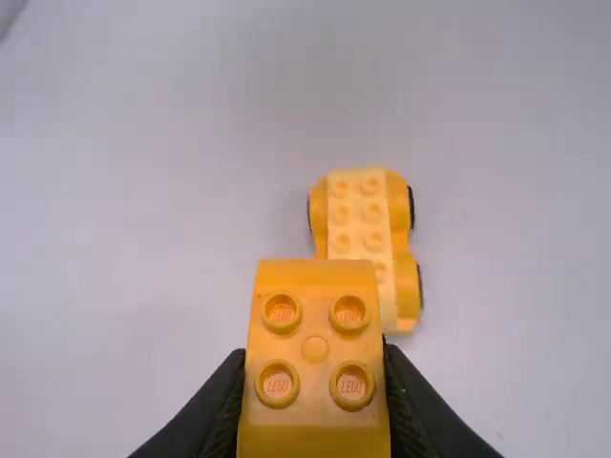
### Camera-to-yellow curved block @ [315, 390] range (centimetres)? No need to be exact. Digits only.
8

